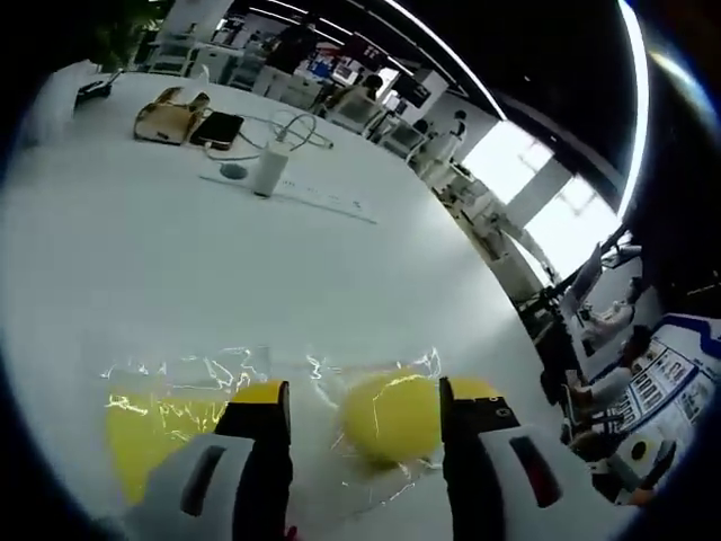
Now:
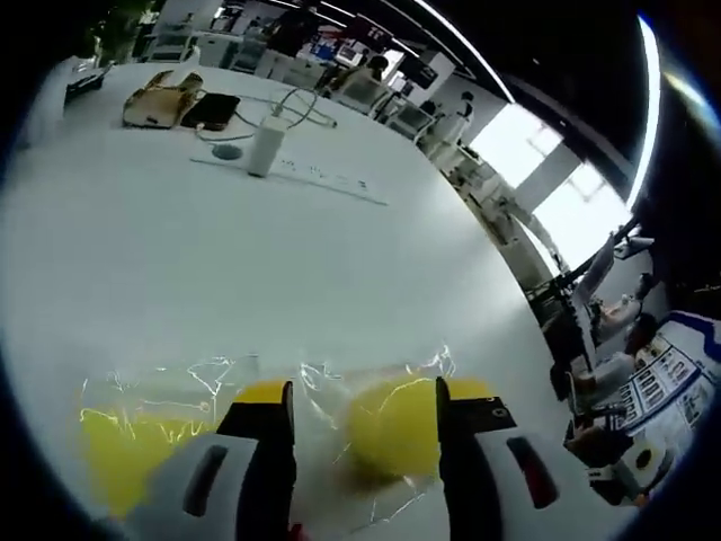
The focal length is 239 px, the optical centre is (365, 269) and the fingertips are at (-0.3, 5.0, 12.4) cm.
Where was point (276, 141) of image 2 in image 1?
[281, 164]
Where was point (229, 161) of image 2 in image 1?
[235, 180]
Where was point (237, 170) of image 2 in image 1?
[242, 189]
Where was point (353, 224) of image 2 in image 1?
[348, 241]
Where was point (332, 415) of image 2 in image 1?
[335, 403]
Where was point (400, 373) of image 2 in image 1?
[392, 369]
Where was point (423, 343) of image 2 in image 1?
[413, 343]
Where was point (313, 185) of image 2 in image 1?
[310, 205]
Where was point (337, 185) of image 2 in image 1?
[332, 205]
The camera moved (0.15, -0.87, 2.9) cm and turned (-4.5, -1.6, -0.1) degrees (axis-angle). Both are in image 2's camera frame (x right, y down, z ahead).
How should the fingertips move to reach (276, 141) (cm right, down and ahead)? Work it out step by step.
In image 1: (281, 164)
Lens distortion: too large to triangulate
Estimated depth ≈ 21.6 cm
Right of the camera ≈ -9.5 cm
Down from the camera ≈ -13.7 cm
Offset = (right, down, depth) - fingertips = (-9.5, -13.7, 21.6) - (-0.3, 5.0, 12.4) = (-9.2, -18.7, 9.2) cm
Would closing now pinch that exact spot? no
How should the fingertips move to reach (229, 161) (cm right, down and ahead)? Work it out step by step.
In image 1: (235, 180)
Lens distortion: too large to triangulate
Estimated depth ≈ 23.0 cm
Right of the camera ≈ -16.2 cm
Down from the camera ≈ -12.9 cm
Offset = (right, down, depth) - fingertips = (-16.2, -12.9, 23.0) - (-0.3, 5.0, 12.4) = (-15.9, -17.9, 10.6) cm
Would closing now pinch that exact spot? no
